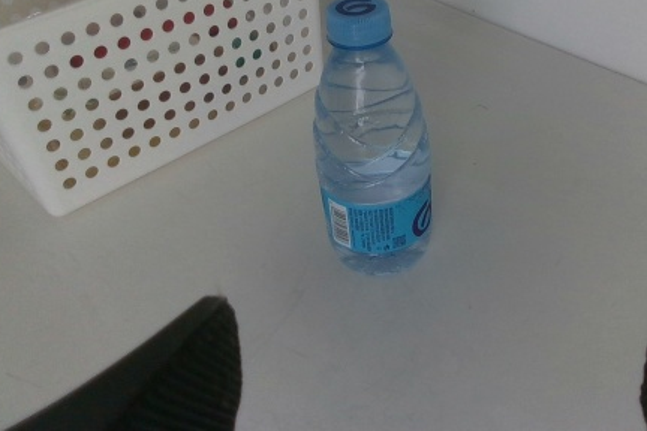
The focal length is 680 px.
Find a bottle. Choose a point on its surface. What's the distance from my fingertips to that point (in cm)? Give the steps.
Where the fingertips would meet: at (441, 347), depth ~ 11.9 cm
Bottle: at (370, 133), depth ~ 33.5 cm
Forward = object depth - fingertip depth = 33.5 - 11.9 = 21.6 cm
Right of the fingertips ~ -2.2 cm
Down from the fingertips ~ -4.7 cm
Distance = sqrt(forward**2 + right**2 + down**2) = sqrt(21.6**2 + (-2.2)**2 + (-4.7)**2) = 22.2 cm
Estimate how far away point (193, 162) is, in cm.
50.0
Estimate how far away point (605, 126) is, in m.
0.522
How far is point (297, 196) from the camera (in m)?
0.466
